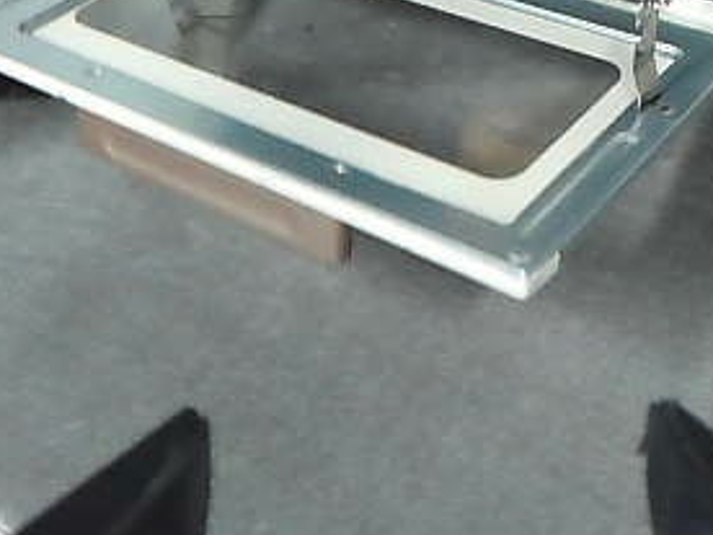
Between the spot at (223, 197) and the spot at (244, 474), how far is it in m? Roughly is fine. About 0.13 m.
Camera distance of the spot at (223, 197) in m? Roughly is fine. About 0.53 m.
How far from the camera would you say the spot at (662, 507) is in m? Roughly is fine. About 0.11 m.
